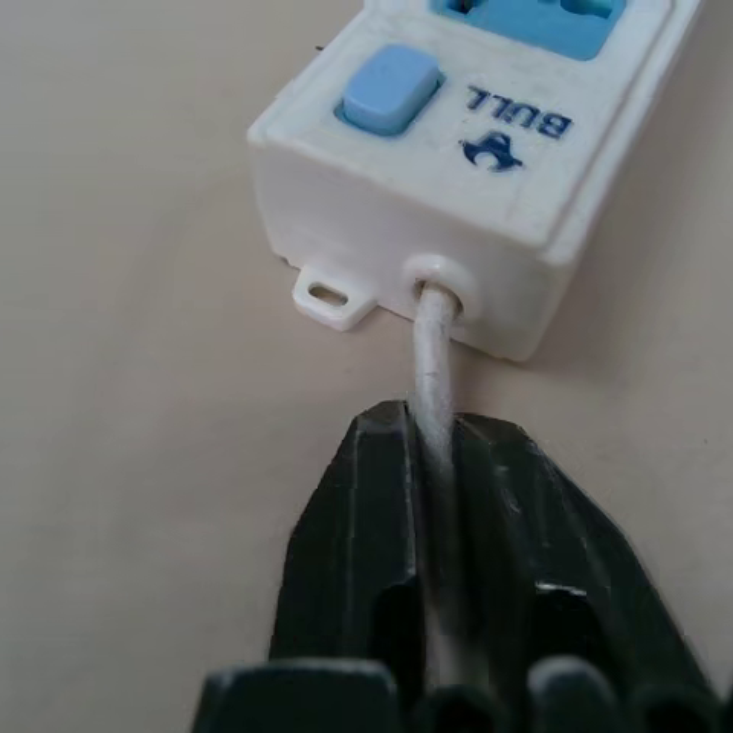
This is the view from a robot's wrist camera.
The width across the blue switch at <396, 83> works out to 1.4 cm.
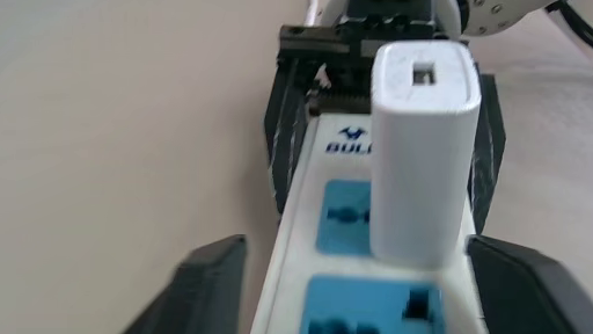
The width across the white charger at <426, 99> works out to 2.1 cm.
